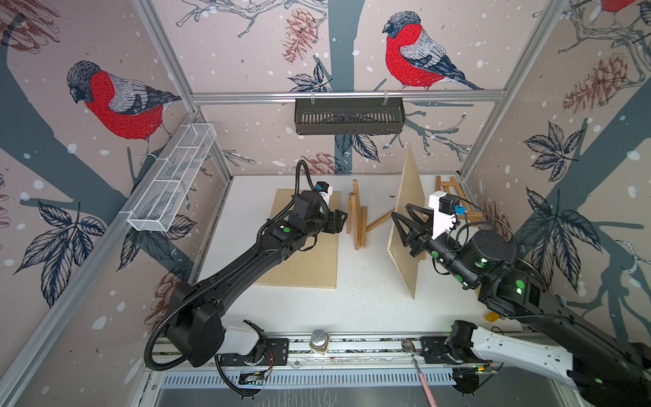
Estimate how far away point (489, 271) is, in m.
0.43
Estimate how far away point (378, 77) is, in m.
0.92
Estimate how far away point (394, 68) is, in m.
0.90
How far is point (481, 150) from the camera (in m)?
1.12
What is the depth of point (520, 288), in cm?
43.3
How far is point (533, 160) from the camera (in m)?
0.79
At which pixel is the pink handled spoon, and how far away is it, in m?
(407, 344), 0.773 m
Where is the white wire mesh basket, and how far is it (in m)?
(155, 210), 0.711 m
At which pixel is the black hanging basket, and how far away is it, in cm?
(373, 116), 95.4 cm
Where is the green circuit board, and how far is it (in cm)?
(259, 378), 71.1 cm
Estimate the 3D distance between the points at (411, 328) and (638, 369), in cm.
48.6
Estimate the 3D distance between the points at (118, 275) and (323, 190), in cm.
59.2
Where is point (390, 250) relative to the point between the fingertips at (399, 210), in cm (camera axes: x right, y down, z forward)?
-1.1, 10.5, 5.0
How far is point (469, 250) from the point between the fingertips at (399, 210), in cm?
18.3
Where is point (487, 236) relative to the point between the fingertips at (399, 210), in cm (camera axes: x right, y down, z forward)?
10.5, 3.6, -15.9
